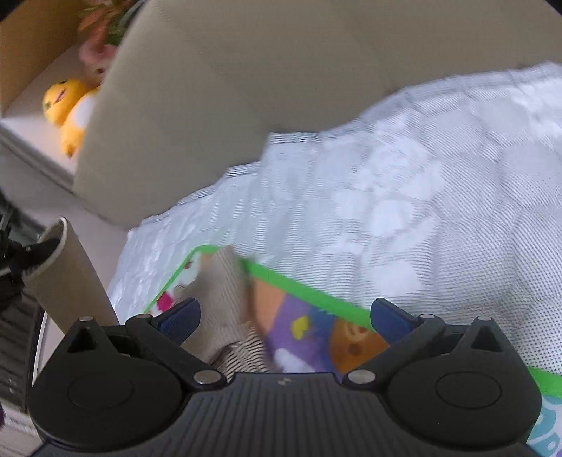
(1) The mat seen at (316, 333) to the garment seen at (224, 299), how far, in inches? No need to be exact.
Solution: around 5 in
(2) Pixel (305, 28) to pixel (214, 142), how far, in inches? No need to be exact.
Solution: around 10 in
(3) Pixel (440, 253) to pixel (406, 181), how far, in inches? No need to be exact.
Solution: around 3 in
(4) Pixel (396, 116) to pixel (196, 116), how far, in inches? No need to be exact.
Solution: around 12 in
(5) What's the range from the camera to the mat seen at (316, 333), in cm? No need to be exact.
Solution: around 22 cm
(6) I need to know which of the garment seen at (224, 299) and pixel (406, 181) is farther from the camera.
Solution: the garment seen at (224, 299)
